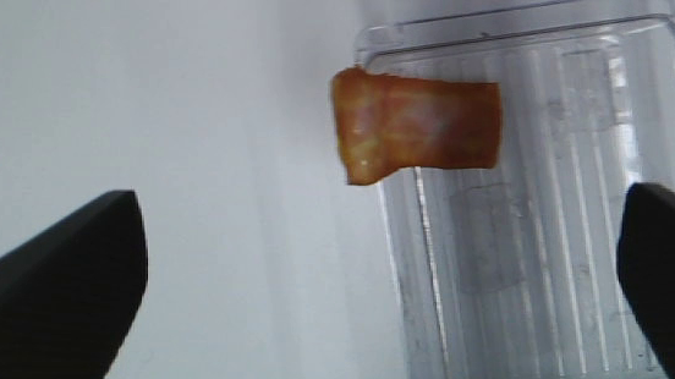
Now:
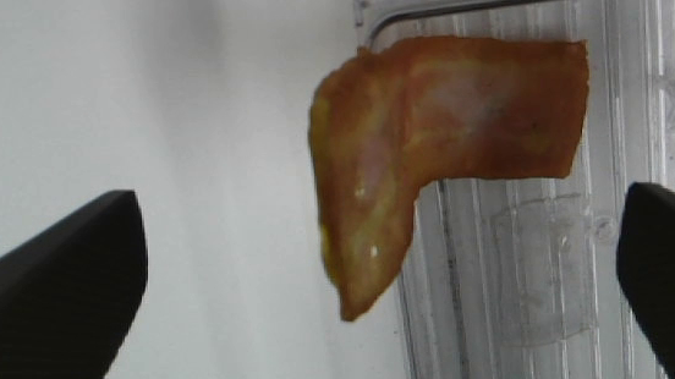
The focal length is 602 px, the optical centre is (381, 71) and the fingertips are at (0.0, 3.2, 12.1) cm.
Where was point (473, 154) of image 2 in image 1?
[434, 152]
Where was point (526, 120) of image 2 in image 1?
[465, 131]
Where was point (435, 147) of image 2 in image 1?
[409, 144]
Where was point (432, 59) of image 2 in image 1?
[405, 90]
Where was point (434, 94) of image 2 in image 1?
[407, 112]
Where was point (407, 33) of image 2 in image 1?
[389, 72]
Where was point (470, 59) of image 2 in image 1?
[428, 92]
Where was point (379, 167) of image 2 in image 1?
[366, 124]
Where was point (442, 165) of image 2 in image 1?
[413, 156]
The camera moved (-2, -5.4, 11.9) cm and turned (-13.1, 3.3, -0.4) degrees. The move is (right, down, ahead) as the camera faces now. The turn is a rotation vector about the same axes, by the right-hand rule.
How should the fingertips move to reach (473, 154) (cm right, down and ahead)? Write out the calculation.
Match in image 1: (434, 152)
Lens distortion: small
Corrected for the turn = (434, 152) rotated by (13.1, -3.3, 0.4) degrees = (399, 14)
Shift in y = 14 - 154 = -140 px
Pixels from centre = 14 - 71 = -57 px
Depth = (focal length * move down - pixels from centre * move ahead) / shift = (602 * (-5.4) - (-57) * 11.9) / (-140) = (-3250.8 - (-678.3)) / (-140) = -2572.5 / (-140) = 18.4 cm
Right of the camera = (x - centre x) * depth / focal length = (473 - 381) * 18.4 / 602 = 2.8 cm
Down from the camera = (y - centre y) * depth / focal length = (154 - 71) * 18.4 / 602 = 2.5 cm
From the fingertips = (right, down, depth) - fingertips = (2.8, 2.5, 18.4) - (0.0, 3.2, 12.1) = (2.8, -0.7, 6.3) cm
If I closed now, would that point be between the fingertips? no
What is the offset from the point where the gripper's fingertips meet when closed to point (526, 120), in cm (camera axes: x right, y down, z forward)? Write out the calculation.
Match in image 1: (465, 131)
Lens distortion: small
Corrected for the turn = (465, 131) rotated by (13.1, -3.3, 0.4) degrees = (430, -7)
Shift in y = -7 - 120 = -127 px
Pixels from centre = -7 - 71 = -78 px
Depth = (focal length * move down - pixels from centre * move ahead) / shift = (602 * (-5.4) - (-78) * 11.9) / (-127) = (-3250.8 - (-928.2)) / (-127) = -2322.6 / (-127) = 18.3 cm
Right of the camera = (x - centre x) * depth / focal length = (526 - 381) * 18.3 / 602 = 4.4 cm
Down from the camera = (y - centre y) * depth / focal length = (120 - 71) * 18.3 / 602 = 1.5 cm
From the fingertips = (right, down, depth) - fingertips = (4.4, 1.5, 18.3) - (0.0, 3.2, 12.1) = (4.4, -1.7, 6.2) cm
If I closed now, would that point be between the fingertips? no
